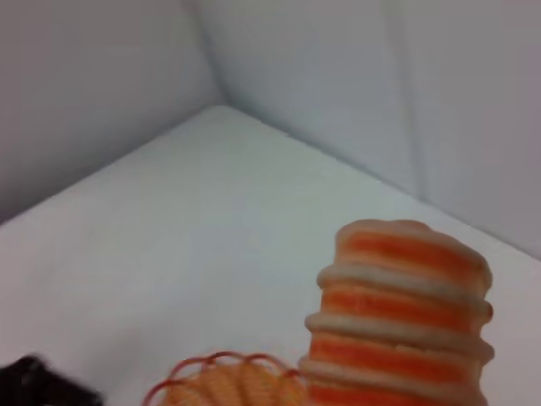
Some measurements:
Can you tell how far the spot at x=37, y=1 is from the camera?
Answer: The depth is 678 millimeters.
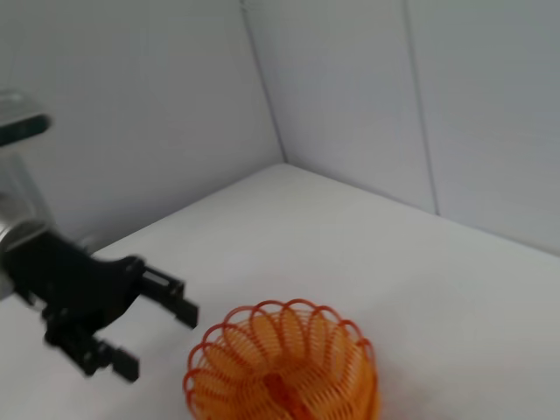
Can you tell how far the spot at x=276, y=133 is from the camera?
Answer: The depth is 947 millimeters.
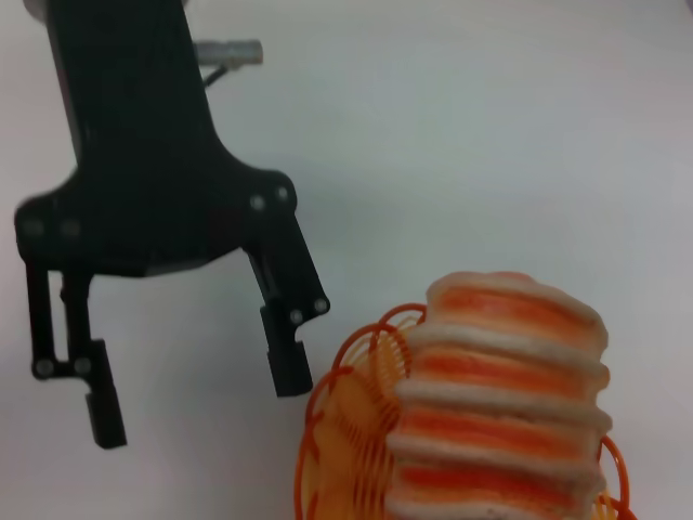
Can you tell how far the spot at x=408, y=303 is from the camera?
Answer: The depth is 359 millimeters.
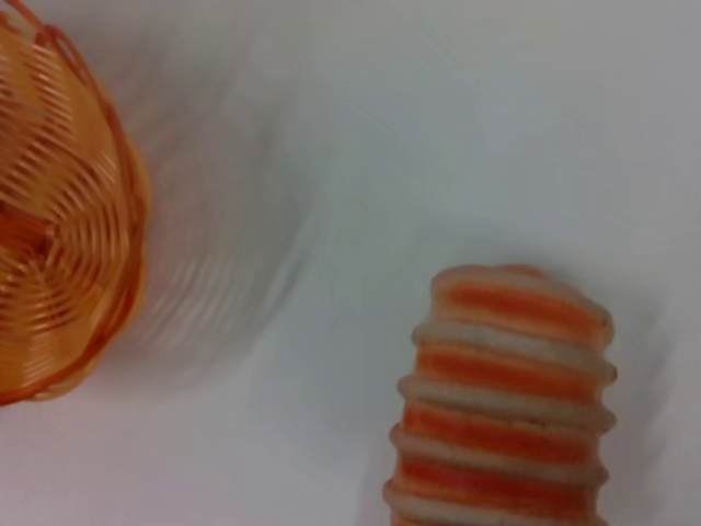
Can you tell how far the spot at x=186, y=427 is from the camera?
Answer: The depth is 233 millimeters.
